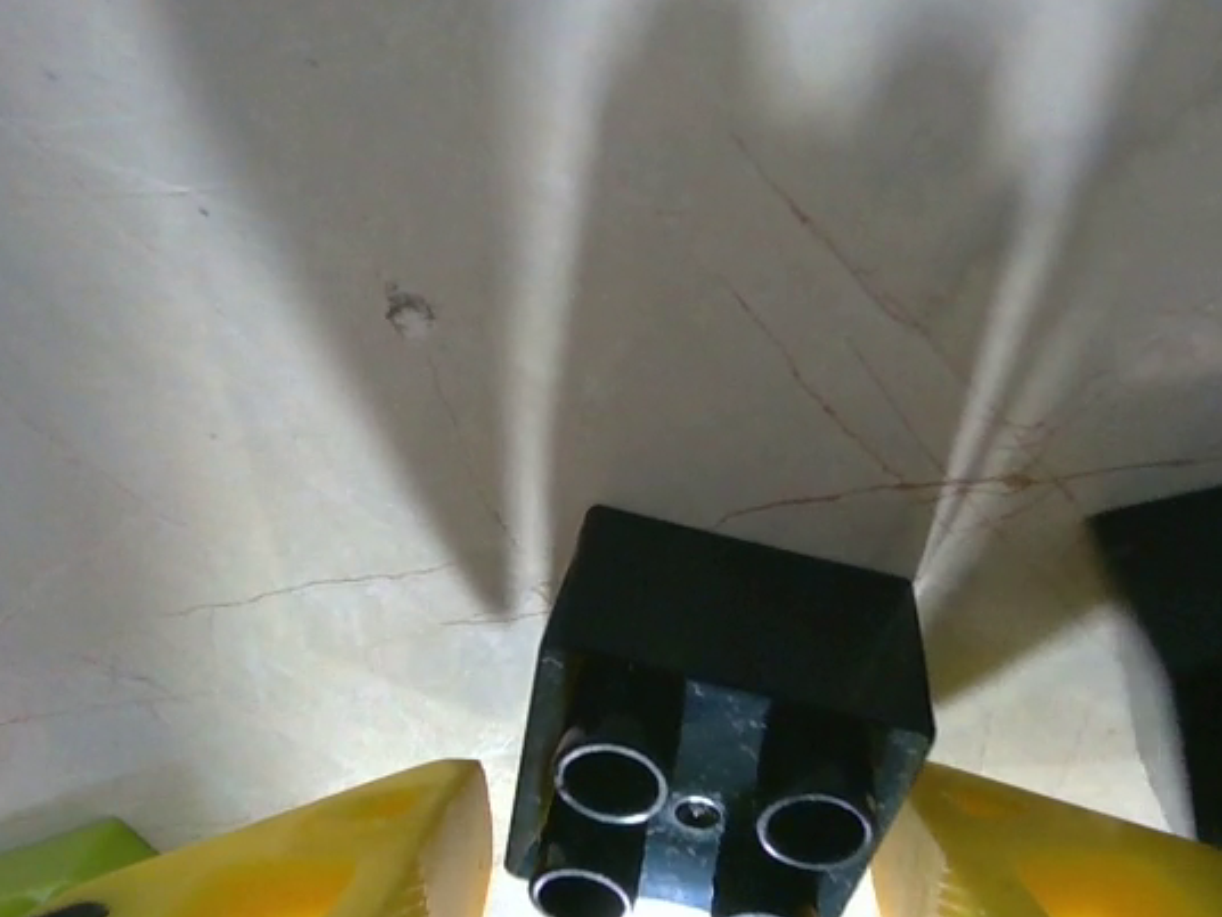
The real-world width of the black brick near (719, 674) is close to 3 cm.
